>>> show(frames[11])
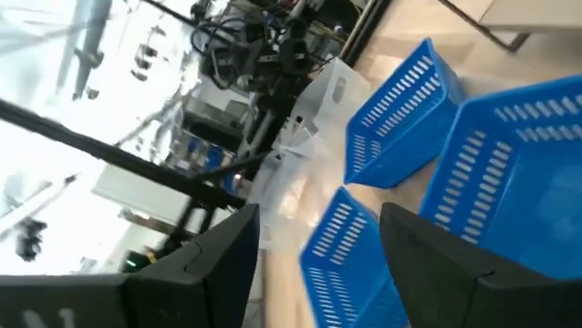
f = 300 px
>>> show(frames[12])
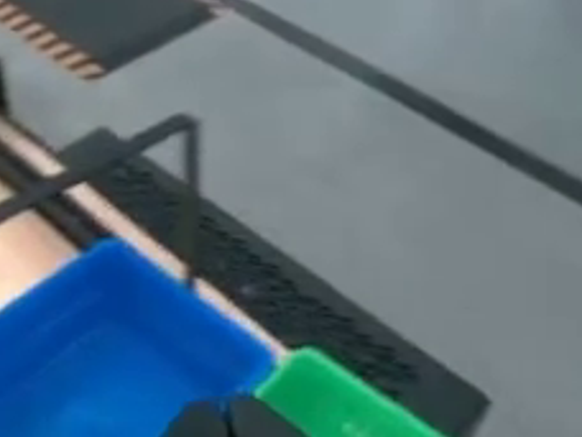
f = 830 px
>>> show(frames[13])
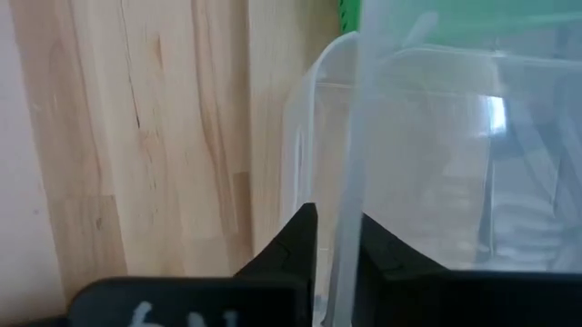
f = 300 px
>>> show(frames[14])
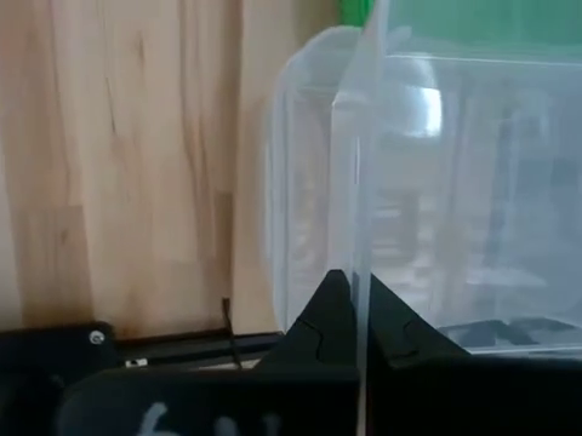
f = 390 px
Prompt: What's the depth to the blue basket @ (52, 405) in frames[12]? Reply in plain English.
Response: About 42.7 cm.

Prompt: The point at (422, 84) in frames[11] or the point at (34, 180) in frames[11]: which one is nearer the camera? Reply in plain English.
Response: The point at (422, 84) in frames[11] is nearer the lens.

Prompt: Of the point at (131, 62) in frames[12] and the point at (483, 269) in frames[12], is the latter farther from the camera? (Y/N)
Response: N.

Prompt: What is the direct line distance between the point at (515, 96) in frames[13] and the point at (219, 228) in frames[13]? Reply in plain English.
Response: Looks like 29.1 cm.

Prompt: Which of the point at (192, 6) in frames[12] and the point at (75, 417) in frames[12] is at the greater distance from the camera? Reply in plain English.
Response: the point at (192, 6) in frames[12]

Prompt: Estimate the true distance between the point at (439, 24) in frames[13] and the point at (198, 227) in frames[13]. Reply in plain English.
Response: My estimate is 26.2 cm.

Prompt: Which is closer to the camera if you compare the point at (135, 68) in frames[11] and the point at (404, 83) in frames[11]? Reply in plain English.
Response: Going with the point at (404, 83) in frames[11].

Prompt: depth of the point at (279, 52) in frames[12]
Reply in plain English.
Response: About 237.1 cm.

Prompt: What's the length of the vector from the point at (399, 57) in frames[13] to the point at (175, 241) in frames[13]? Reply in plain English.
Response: That's roughly 23.9 cm.

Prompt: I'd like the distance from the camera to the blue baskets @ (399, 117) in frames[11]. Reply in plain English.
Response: Estimated at 39.5 cm.

